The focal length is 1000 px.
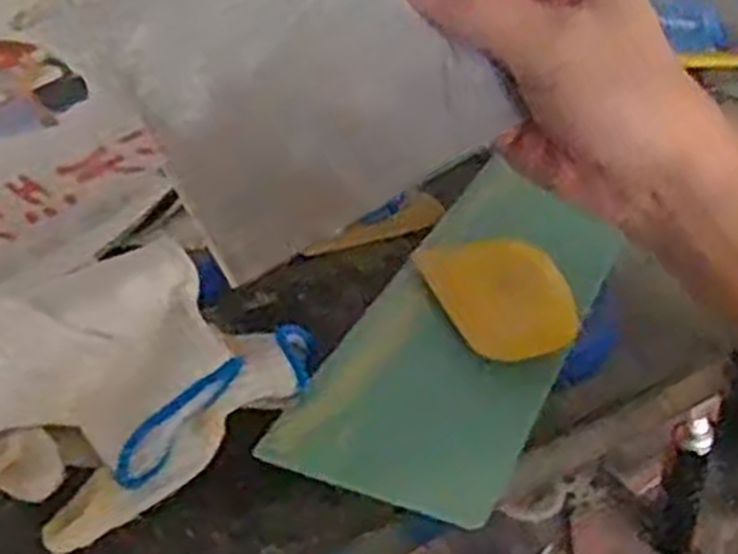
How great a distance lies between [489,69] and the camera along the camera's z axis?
0.331 m

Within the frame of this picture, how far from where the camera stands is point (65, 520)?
16.24 inches

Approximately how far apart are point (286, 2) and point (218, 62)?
0.094ft

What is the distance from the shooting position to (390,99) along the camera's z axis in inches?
12.85

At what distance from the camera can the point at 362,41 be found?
0.323 meters

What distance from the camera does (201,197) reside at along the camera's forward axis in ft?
1.001

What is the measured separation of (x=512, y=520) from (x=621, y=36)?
0.844 meters

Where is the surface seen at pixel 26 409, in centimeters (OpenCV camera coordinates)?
(-14.0, 5.5, 42.5)

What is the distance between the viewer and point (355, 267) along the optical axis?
567mm

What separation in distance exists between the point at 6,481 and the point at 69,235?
159mm

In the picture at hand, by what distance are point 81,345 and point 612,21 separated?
0.809ft

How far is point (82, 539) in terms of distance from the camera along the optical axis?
0.406 metres

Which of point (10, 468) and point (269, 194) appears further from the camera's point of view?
point (10, 468)

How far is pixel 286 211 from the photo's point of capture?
0.314 metres

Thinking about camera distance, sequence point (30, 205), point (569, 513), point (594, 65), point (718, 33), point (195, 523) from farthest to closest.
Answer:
point (569, 513)
point (718, 33)
point (30, 205)
point (195, 523)
point (594, 65)

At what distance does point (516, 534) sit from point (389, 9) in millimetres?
853

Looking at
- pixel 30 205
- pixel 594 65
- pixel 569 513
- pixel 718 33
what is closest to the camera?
pixel 594 65

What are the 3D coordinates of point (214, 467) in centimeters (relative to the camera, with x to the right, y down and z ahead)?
(-6.5, 8.1, 42.9)

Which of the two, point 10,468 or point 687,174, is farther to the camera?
point 10,468

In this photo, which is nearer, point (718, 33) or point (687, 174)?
point (687, 174)

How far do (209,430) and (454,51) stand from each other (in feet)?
0.651

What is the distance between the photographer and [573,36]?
1.019 feet

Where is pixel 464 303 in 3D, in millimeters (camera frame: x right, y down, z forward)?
(48, 13, 493)
